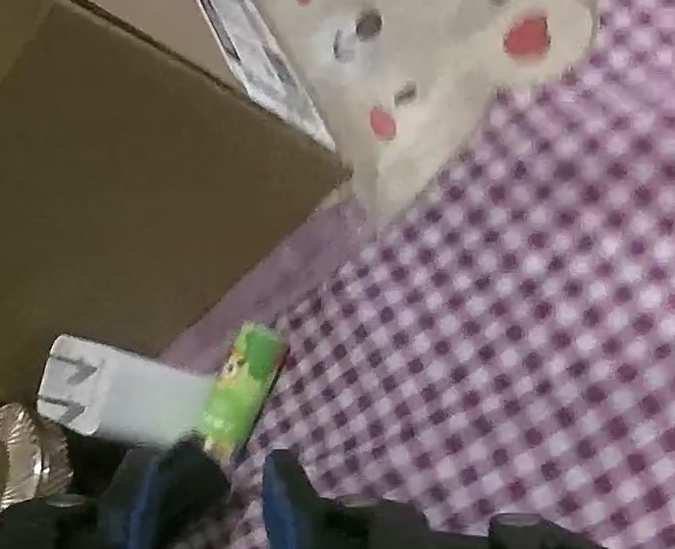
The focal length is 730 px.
the spot at (247, 191) camera distance - 22.6 cm
further back: the spot at (226, 188) or the spot at (553, 301) - the spot at (226, 188)
the spot at (218, 1) observed depth - 25.4 cm
est. distance the spot at (165, 274) to the spot at (553, 301) - 12.9 cm
nearer to lens (the spot at (655, 35) / the spot at (165, 274)) - the spot at (655, 35)
Distance (the spot at (247, 191), the spot at (226, 188)) - 0.7 cm
